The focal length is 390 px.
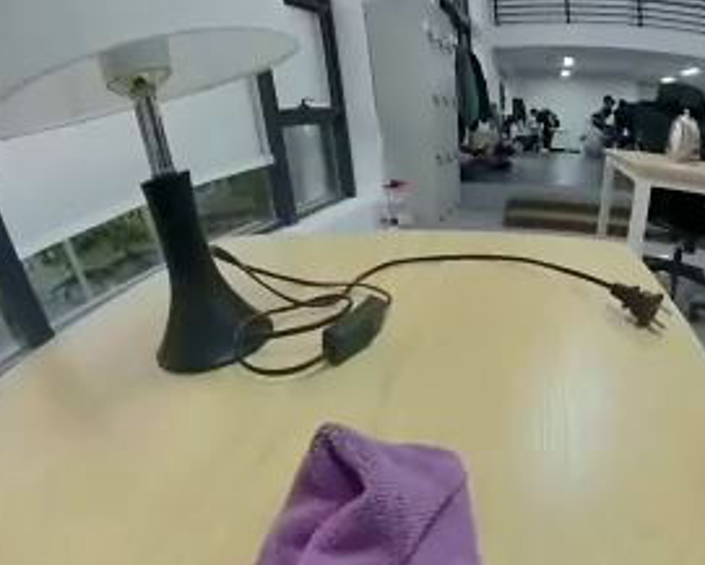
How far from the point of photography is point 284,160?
8.064 feet

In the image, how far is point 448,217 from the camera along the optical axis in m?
3.381

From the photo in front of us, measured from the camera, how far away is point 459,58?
12.266ft

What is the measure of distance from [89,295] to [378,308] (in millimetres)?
1636

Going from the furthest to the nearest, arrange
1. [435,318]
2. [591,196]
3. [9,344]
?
1. [591,196]
2. [9,344]
3. [435,318]

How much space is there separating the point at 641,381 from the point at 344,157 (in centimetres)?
314.7

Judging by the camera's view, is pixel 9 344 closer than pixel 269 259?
No

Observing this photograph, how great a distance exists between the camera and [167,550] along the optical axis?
0.432 feet

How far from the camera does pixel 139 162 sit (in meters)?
1.676

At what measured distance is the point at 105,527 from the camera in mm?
145

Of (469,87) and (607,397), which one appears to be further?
(469,87)

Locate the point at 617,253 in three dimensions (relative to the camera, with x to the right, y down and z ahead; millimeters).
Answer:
(306, -48, 425)

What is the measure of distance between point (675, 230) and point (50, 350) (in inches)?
95.92

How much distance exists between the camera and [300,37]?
2658 millimetres

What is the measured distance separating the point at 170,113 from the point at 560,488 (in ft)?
6.948

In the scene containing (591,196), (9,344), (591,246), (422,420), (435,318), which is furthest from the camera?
(591,196)

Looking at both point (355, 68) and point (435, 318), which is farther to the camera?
point (355, 68)

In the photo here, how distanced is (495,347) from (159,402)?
0.230 meters

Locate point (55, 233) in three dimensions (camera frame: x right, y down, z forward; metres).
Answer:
(-1.115, -0.249, 1.338)

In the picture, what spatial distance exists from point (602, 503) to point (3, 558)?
0.292 metres

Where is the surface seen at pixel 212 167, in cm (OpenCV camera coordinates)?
(-72.2, -62.1, 206.5)

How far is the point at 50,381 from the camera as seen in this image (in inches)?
11.42

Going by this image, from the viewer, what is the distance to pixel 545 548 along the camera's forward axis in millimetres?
119
